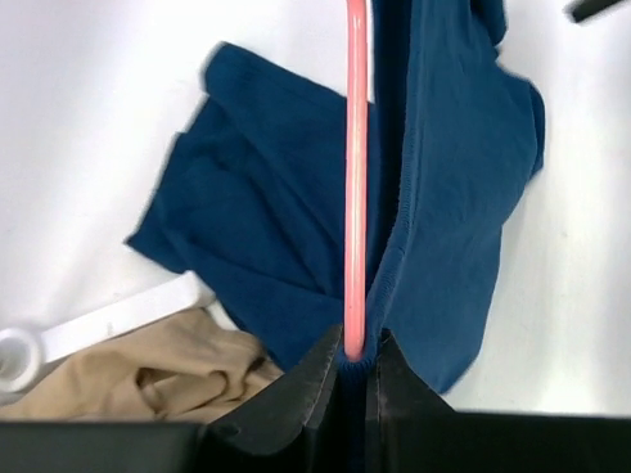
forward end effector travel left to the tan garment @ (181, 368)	114 mm
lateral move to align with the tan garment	147 mm left
